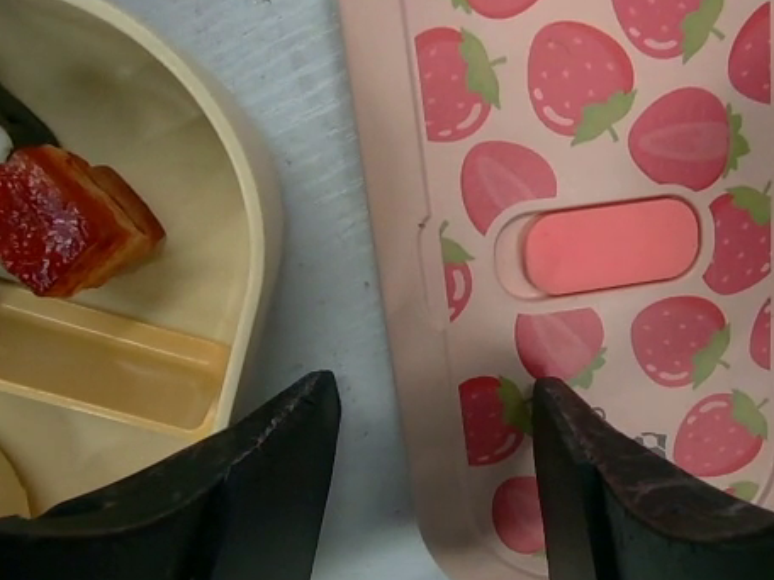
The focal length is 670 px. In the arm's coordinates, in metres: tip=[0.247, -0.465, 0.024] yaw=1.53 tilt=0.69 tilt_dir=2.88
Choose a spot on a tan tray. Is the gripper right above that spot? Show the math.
Tan tray: pixel (89, 387)
Spot straight below the gripper: (431, 391)
Error right in the image ≈ -0.063 m
Error up in the image ≈ 0.010 m
Image right, in the arm's axes = (cos(yaw), sin(yaw)) = (cos(1.53), sin(1.53)) = (0.041, 0.999)
Image up, in the arm's axes = (-sin(yaw), cos(yaw)) = (-0.999, 0.041)
Move = error right × image right + error up × image up = -0.063 × (0.041, 0.999) + 0.010 × (-0.999, 0.041) = (-0.013, -0.063) m
New position = tip + move = (0.247, -0.465) + (-0.013, -0.063) = (0.234, -0.528) m
Length of the move = √((-0.013)² + (-0.063)²) = 0.064 m
Lined up (within 0.02 m)? 0.064 ≥ 0.02, so no
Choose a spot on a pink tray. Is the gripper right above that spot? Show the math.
Pink tray: pixel (554, 56)
Spot straight below the gripper: (431, 391)
Error right in the image ≈ 0.025 m
Error up in the image ≈ 0.071 m
Image right, in the arm's axes = (cos(yaw), sin(yaw)) = (cos(1.53), sin(1.53)) = (0.041, 0.999)
Image up, in the arm's axes = (-sin(yaw), cos(yaw)) = (-0.999, 0.041)
Move = error right × image right + error up × image up = 0.025 × (0.041, 0.999) + 0.071 × (-0.999, 0.041) = (-0.070, 0.028) m
New position = tip + move = (0.247, -0.465) + (-0.070, 0.028) = (0.177, -0.437) m
Length of the move = √((-0.070)² + 0.028²) = 0.075 m
Lined up (within 0.02 m)? 0.075 ≥ 0.02, so no
